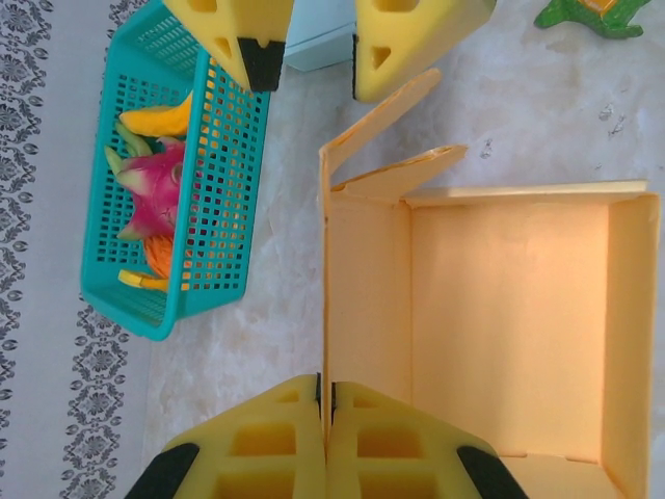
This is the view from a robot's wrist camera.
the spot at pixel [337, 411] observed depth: 75 millimeters
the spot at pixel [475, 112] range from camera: 291 millimeters
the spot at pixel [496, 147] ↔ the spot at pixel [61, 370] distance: 572 millimeters
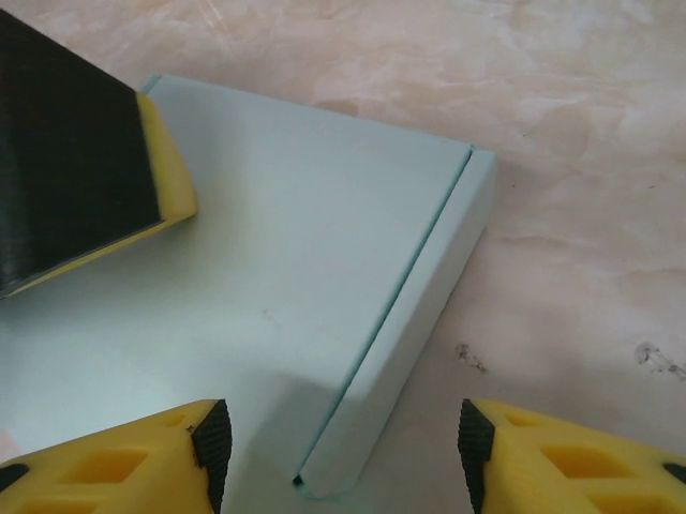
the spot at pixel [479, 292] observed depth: 145 millimeters
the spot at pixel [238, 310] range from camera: 114 millimeters
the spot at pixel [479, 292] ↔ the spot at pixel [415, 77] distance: 111 millimeters
